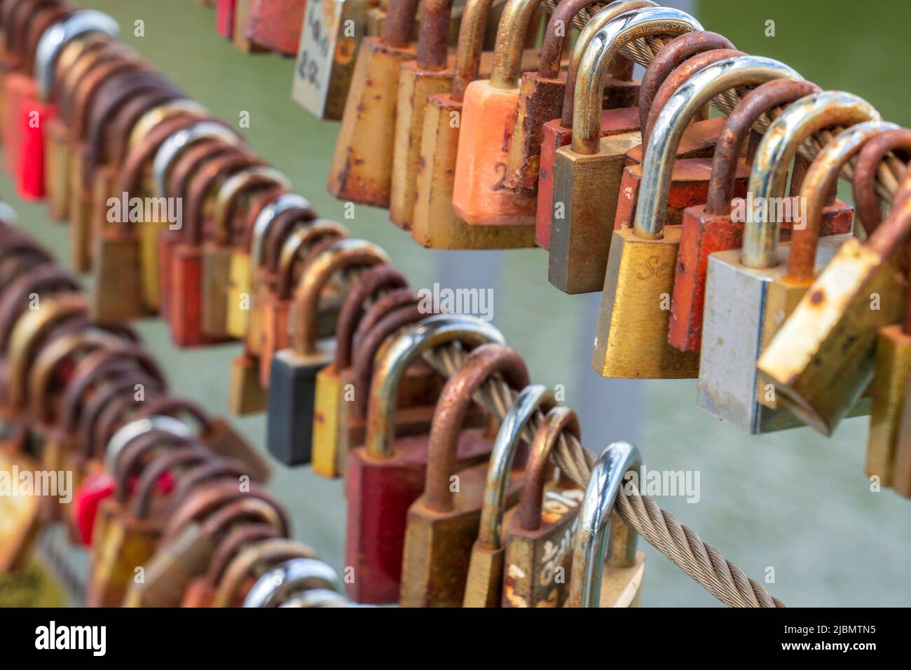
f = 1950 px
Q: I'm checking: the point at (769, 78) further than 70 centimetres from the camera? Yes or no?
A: no
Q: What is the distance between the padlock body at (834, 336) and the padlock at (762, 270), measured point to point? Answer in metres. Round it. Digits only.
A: 0.03
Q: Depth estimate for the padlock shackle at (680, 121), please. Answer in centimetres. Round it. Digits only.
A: 44
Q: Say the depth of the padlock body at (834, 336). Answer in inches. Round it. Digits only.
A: 16
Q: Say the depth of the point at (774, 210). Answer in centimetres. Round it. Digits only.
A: 43
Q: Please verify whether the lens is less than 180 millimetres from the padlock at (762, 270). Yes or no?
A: no
